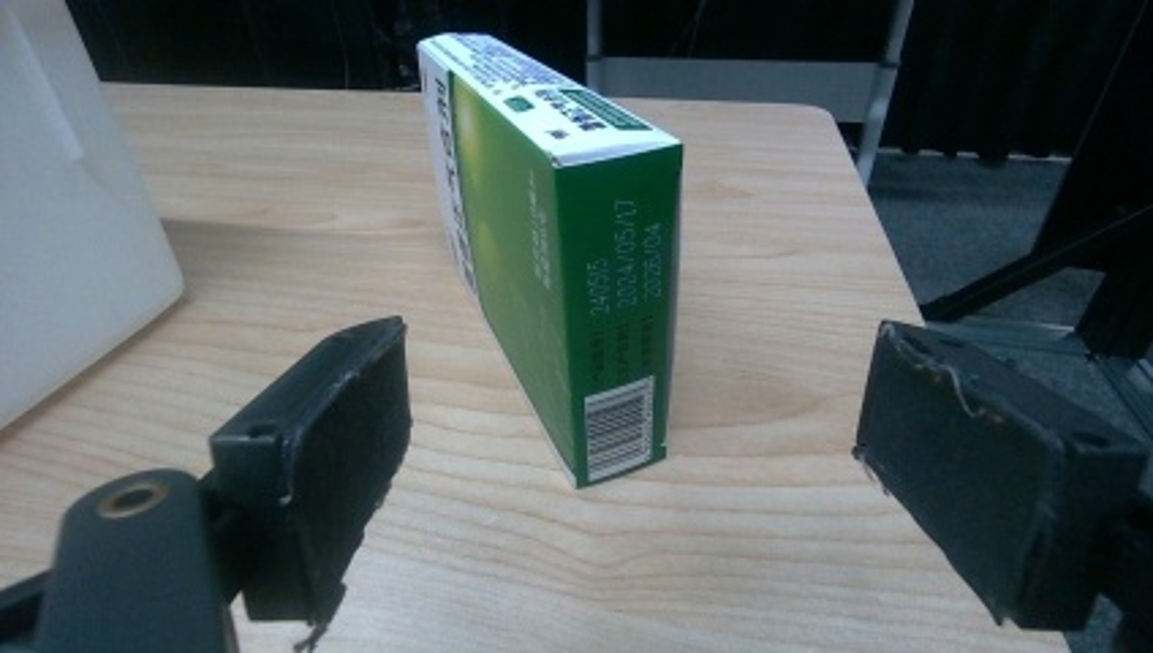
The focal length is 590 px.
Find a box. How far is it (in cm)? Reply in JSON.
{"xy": [558, 170], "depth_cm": 10.9}
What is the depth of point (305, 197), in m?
0.333
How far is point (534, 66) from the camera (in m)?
0.166
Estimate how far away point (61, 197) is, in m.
0.187
